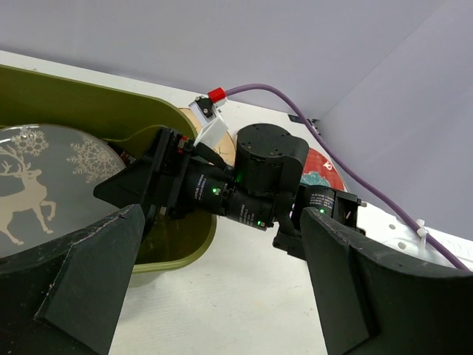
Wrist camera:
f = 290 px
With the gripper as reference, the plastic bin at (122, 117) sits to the left.
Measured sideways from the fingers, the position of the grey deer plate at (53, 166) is 25.2 centimeters to the left.
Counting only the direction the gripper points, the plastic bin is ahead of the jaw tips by 28.7 centimeters.
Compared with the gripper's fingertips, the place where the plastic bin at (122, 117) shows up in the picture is higher.
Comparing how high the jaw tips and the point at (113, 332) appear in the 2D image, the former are higher.
